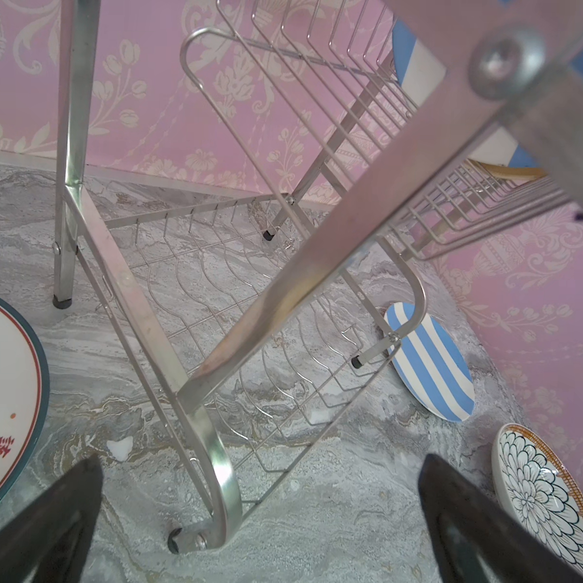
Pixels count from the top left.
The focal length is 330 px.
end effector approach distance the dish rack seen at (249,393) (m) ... 0.218
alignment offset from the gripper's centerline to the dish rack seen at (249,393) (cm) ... left by 1.2; down by 18.1
